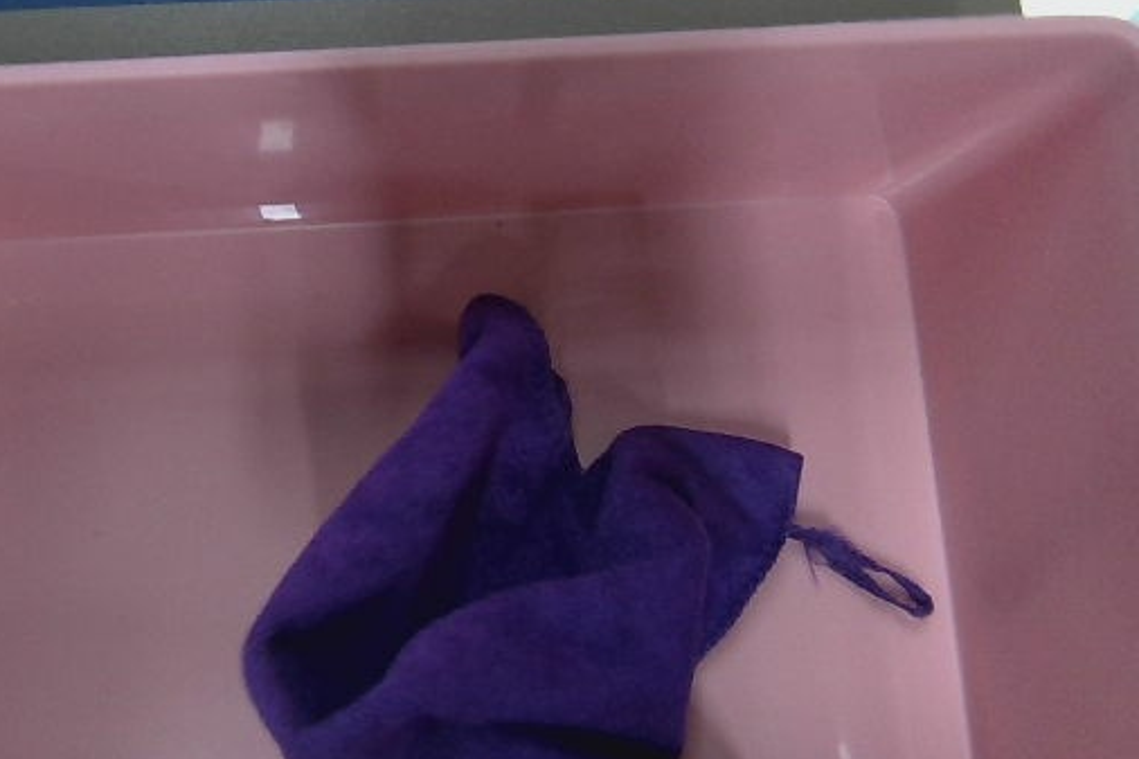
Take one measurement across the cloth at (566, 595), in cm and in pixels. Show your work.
Physical span ≈ 13.2 cm
Endpoints: (277, 586), (745, 602)
Span in pixels = √((745 - 277)² + (602 - 586)²) = 468 px
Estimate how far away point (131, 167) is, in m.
0.257
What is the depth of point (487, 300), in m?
0.306
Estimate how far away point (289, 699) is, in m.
0.261
